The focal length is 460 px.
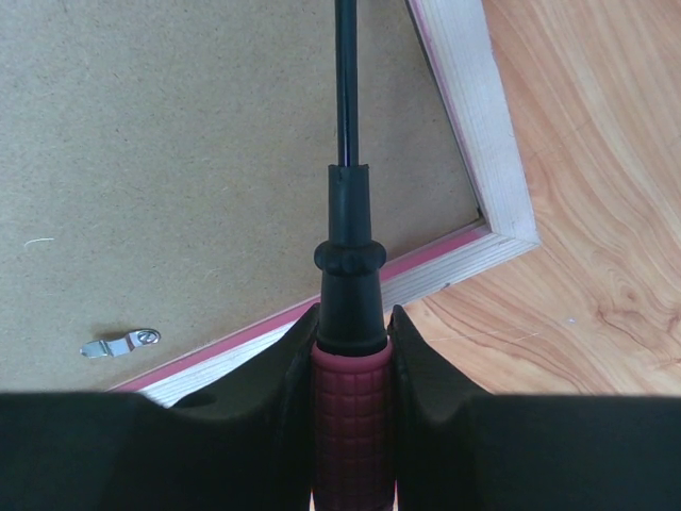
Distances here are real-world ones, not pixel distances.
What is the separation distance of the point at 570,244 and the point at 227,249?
129 mm

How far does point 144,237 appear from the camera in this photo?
0.138 metres

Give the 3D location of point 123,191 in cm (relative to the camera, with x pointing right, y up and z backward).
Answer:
(-5.8, 1.8, -12.9)

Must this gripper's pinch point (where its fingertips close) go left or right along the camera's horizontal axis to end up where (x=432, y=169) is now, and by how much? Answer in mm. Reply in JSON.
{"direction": "right", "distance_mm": 22}

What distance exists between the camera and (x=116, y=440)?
1.49 inches

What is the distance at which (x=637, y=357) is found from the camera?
8.84 inches

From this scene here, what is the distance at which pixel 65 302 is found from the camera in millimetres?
150

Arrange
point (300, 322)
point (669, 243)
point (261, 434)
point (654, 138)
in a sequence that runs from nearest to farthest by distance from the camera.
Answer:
point (261, 434)
point (300, 322)
point (654, 138)
point (669, 243)

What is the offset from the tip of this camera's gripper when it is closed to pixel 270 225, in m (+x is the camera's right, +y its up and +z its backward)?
(-0.027, 0.028, 0.008)

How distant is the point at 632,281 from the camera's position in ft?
0.624

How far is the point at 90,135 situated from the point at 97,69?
0.055 ft

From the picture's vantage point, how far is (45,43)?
0.106 meters

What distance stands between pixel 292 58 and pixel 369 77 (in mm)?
20

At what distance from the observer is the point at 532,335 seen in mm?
204

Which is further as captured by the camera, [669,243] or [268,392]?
[669,243]

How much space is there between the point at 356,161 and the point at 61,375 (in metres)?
0.140

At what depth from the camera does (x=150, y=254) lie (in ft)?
0.467

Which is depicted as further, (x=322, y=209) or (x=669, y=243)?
(x=669, y=243)

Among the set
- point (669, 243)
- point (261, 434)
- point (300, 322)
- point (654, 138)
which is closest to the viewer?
point (261, 434)

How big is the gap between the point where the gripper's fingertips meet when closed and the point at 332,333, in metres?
0.047

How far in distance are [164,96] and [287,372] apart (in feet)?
0.243

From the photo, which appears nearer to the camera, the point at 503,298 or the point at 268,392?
the point at 268,392

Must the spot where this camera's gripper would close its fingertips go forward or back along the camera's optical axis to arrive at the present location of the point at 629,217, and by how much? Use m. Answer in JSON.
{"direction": "forward", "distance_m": 0.019}

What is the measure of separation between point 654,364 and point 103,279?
26.0 cm

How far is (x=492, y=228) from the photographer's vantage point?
0.461 feet

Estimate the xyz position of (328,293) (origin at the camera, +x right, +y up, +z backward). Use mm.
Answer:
(-2, -8, -102)

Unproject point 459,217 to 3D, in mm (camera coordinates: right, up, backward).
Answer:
(39, 12, -147)
